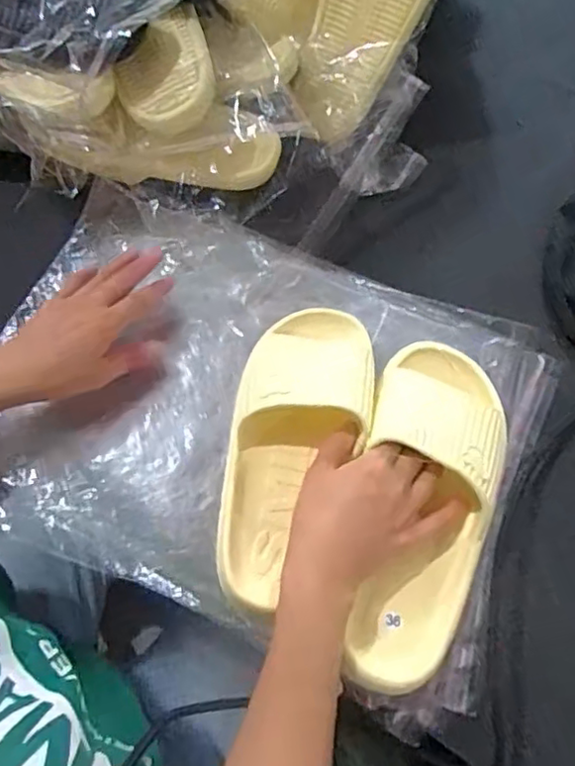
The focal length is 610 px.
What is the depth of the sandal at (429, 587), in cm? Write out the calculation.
Edge pixels: (440, 343), (403, 694)
Real size: about 25.2 cm
Size in the image = sqrt((440 - 403)^2 + (694 - 343)^2) = 353 px
Depth = focal length * real size / size in the image = 610 * 25.2 / 353 = 43.5 cm
